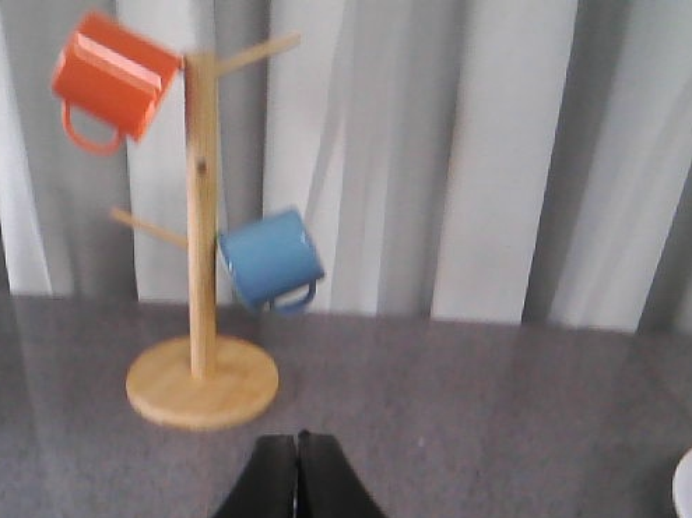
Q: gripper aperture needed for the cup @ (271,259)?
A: 67 millimetres.
